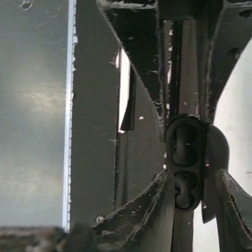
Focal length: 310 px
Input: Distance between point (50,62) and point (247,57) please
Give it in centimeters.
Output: 23.4 cm.
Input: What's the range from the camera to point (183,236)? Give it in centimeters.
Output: 33.9 cm.
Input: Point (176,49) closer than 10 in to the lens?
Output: No.
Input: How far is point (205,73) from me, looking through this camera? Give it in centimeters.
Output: 15.9 cm.
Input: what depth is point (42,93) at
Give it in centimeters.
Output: 40.5 cm.
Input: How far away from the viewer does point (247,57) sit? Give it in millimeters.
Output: 303 mm.
